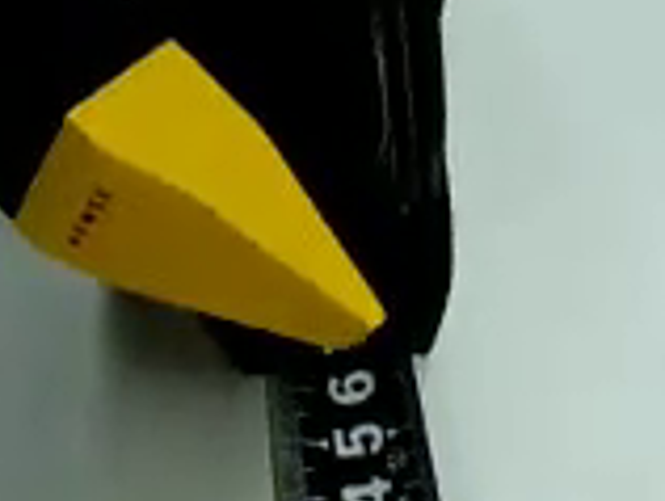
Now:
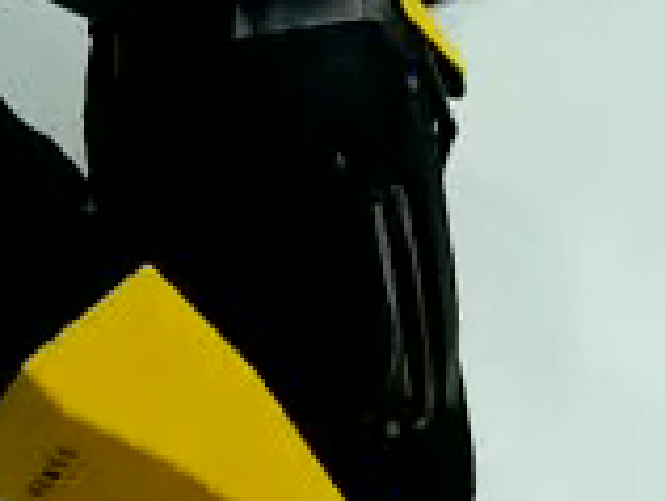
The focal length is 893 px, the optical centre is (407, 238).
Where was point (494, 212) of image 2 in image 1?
[505, 81]
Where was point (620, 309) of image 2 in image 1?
[617, 178]
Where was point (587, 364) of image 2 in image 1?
[578, 226]
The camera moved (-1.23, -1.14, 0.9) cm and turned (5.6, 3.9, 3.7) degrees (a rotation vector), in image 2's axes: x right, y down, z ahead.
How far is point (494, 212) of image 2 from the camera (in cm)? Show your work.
Same point in image 1: (505, 81)
Lens distortion: small
Corrected for the turn = (505, 81) rotated by (-5.6, -3.9, -3.7) degrees = (436, 166)
Disparity in x = 436 − 494 = -58 px
Pixels from centre = 436 − 407 = 29 px
Depth = (focal length × move right − pixels from centre × move ahead) ÷ disparity = (893 × (-1.23) − 29 × 0.9) ÷ (-58) = (-1098.39 − 26.1) ÷ (-58) = -1124.49 ÷ (-58) = 19.4 cm
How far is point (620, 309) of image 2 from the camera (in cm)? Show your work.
Same point in image 1: (617, 178)
Lens distortion: small
Corrected for the turn = (617, 178) rotated by (-5.6, -3.9, -3.7) degrees = (552, 254)
Disparity in x = 552 − 620 = -68 px
Pixels from centre = 552 − 407 = 145 px
Depth = (focal length × move right − pixels from centre × move ahead) ÷ disparity = (893 × (-1.23) − 145 × 0.9) ÷ (-68) = (-1098.39 − 130.5) ÷ (-68) = -1228.89 ÷ (-68) = 18.1 cm
